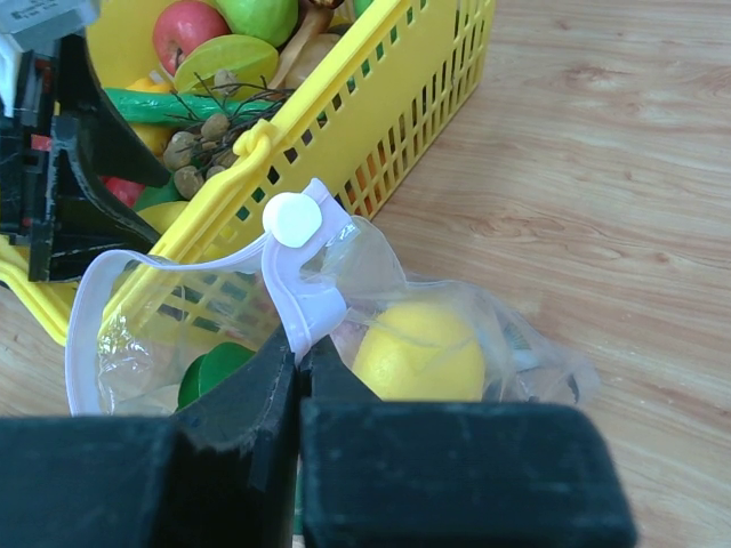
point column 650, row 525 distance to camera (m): 0.369
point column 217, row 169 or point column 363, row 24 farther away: point column 217, row 169
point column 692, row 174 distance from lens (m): 0.457
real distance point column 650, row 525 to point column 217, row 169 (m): 0.416
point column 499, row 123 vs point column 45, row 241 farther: point column 499, row 123
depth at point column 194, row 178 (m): 0.374
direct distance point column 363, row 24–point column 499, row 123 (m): 0.269
